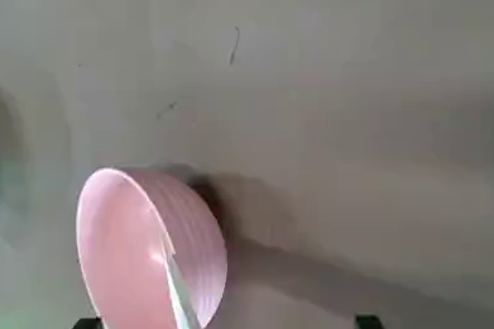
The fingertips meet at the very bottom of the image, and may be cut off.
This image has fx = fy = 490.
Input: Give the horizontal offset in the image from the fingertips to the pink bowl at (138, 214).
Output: left 3in
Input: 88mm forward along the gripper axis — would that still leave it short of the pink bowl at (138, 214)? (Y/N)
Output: Y
